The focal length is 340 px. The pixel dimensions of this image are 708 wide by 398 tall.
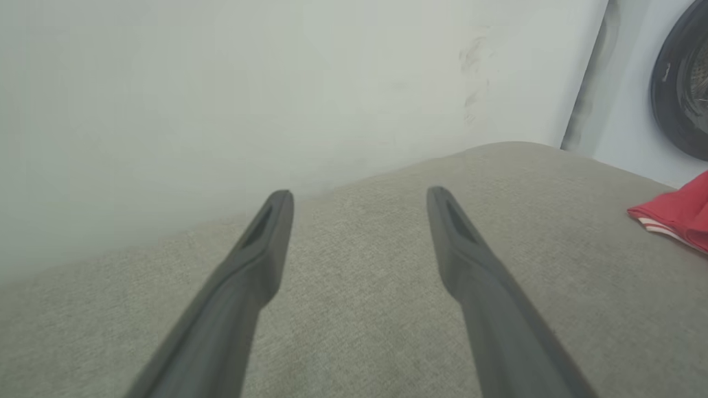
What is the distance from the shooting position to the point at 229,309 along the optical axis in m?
0.07

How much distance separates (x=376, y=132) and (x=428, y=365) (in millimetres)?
451

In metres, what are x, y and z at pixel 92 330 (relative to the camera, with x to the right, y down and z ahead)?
(-0.148, 0.074, 0.200)

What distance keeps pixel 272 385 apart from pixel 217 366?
12.6cm

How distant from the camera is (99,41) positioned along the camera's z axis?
33.3 cm

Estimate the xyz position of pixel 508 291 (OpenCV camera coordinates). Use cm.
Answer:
(3.2, 1.9, 6.9)

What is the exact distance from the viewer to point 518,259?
0.828 feet

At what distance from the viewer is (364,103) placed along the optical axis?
54.1 cm

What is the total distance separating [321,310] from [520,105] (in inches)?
30.73

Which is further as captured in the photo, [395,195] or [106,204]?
[106,204]

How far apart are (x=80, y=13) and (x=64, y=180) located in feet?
0.57

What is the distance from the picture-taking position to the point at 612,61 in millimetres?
808

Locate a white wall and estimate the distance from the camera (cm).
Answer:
(213, 42), 38.7 cm

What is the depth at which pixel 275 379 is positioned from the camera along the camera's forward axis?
0.567 ft

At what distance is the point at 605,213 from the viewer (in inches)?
12.62

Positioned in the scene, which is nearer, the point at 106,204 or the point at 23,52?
the point at 23,52

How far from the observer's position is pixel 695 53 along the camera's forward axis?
2.345ft

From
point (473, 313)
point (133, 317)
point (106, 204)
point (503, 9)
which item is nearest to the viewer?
point (473, 313)
